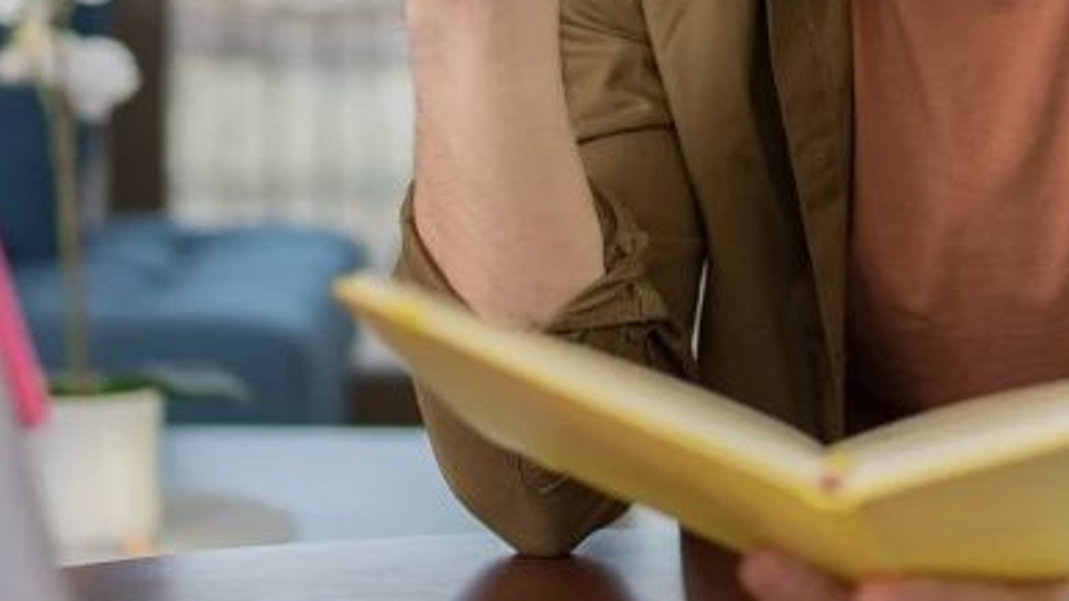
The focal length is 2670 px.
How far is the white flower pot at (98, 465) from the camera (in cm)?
205.1
